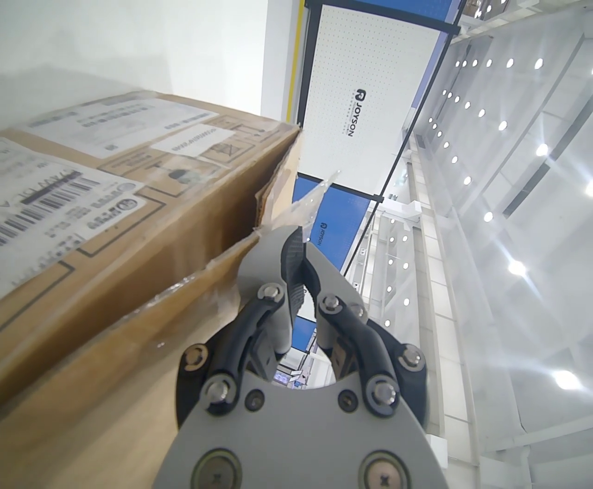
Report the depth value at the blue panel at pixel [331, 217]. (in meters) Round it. 2.74 m
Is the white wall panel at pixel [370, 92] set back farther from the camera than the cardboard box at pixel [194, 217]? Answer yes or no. Yes
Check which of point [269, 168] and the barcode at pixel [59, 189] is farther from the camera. Point [269, 168]
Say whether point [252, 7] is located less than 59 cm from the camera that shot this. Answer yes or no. Yes
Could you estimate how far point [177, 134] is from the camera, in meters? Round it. 0.14 m
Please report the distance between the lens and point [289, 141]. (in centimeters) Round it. 17 cm
